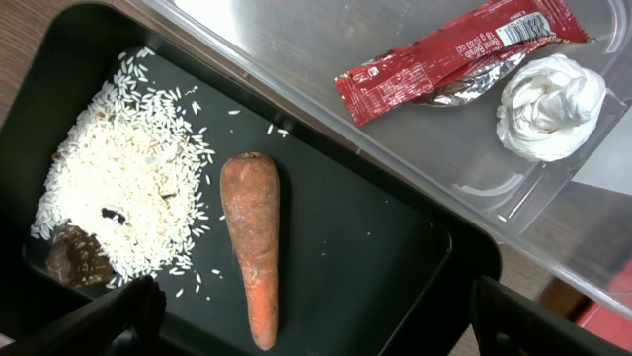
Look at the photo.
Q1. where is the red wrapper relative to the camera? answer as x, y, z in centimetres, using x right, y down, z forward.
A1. 7.0, -6.6, 17.5

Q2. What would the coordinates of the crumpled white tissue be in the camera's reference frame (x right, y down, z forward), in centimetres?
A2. 11.8, -4.3, 16.0

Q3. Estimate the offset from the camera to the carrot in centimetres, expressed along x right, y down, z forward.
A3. -3.8, 3.9, 18.4

